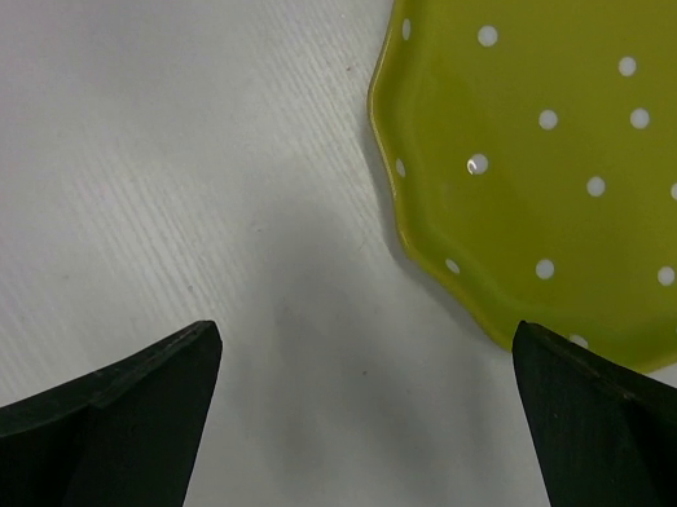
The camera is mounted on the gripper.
Prompt: What's the range from the camera to the yellow-green plate at pixel [601, 133]?
Response: 7.5 inches.

Prompt: What's the range from the camera to the spot at [20, 366]?
Response: 7.8 inches.

Prompt: What's the range from the camera to the spot at [566, 22]?
Response: 7.3 inches.

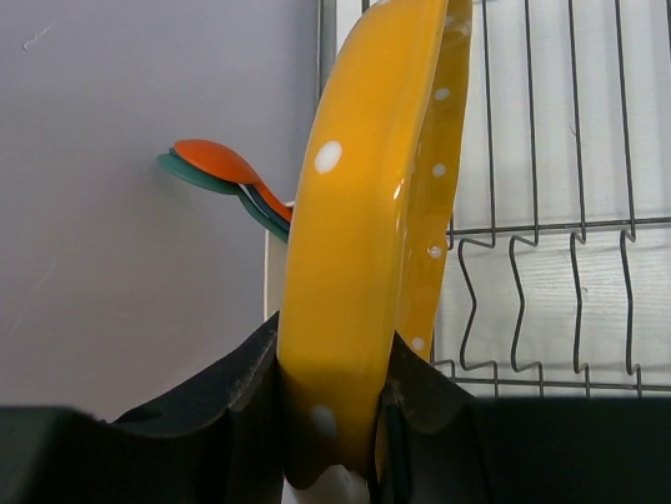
Prompt: What's the range from the camera to the spot at [35, 298]?
Response: 7.9 inches.

Prompt: What's the range from the camera to the orange plate at pixel [374, 235]?
Response: 3.2 inches.

Prompt: What's the range from the camera to the spot at [524, 294]?
Response: 14.0 inches.

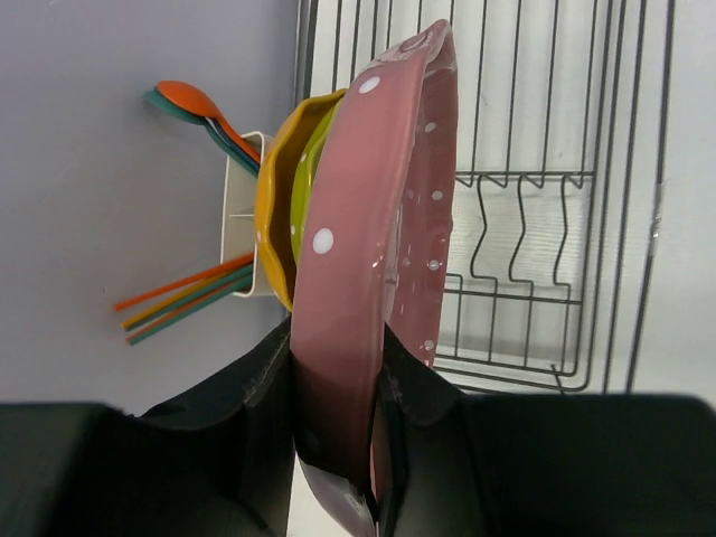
Prompt: What's the range from the camera to the dish rack at pixel [526, 179]?
Response: 15.6 inches.

Prompt: What's the range from the camera to the spot at [463, 322]?
Response: 16.4 inches.

Prompt: What's the range from the camera to the spot at [583, 254]?
Response: 15.0 inches.

